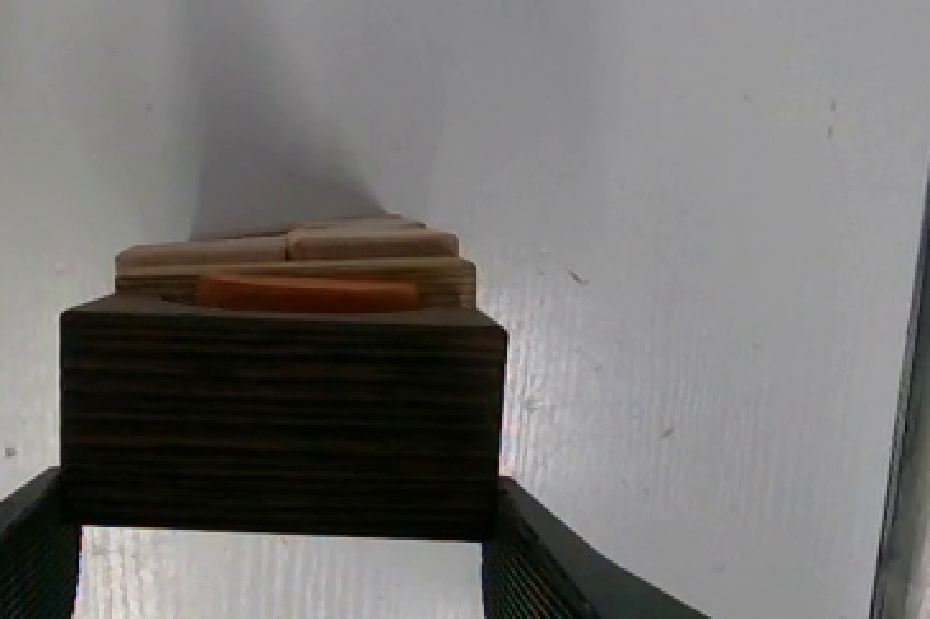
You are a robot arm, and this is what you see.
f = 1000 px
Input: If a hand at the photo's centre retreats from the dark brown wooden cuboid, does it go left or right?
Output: Right.
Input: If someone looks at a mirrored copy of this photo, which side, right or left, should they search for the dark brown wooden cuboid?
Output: Right.
